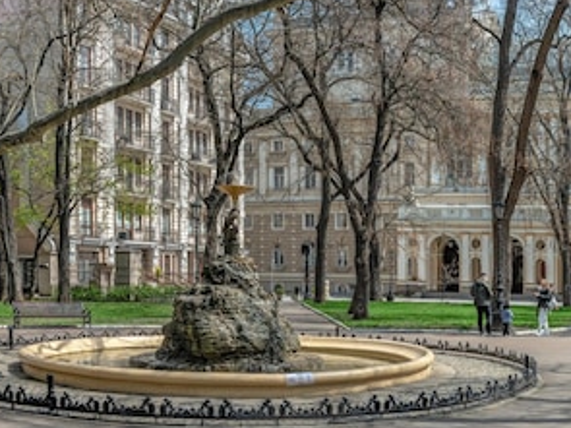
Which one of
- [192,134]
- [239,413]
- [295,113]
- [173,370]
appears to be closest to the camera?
[239,413]

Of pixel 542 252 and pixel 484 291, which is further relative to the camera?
pixel 542 252

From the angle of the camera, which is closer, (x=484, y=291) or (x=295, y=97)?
(x=484, y=291)

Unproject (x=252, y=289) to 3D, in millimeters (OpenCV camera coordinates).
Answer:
(-484, 1131, 15771)

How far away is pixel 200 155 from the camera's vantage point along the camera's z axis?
71351 mm

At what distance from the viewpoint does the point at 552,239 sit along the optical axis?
244ft

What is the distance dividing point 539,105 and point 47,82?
24.7m

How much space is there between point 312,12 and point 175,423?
896 inches

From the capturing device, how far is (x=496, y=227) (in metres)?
27.5

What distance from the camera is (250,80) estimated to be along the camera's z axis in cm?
4102

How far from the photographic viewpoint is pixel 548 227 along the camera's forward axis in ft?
241

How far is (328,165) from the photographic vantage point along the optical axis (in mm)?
36717

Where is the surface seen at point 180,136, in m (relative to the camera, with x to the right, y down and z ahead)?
(-6.64, -4.97, 67.32)

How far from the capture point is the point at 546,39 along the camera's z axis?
25140mm

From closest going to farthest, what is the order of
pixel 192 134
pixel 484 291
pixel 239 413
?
pixel 239 413 < pixel 484 291 < pixel 192 134

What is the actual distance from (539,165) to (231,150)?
47.1 ft

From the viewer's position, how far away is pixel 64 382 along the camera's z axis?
14414mm

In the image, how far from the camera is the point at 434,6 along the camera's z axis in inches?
1189

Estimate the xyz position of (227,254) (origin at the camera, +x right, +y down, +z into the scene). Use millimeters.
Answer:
(-903, 637, 16557)

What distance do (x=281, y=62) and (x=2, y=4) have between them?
1650 centimetres

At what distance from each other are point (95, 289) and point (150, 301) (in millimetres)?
3047

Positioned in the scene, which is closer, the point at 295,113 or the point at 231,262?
the point at 231,262

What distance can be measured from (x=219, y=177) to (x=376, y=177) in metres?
5.69
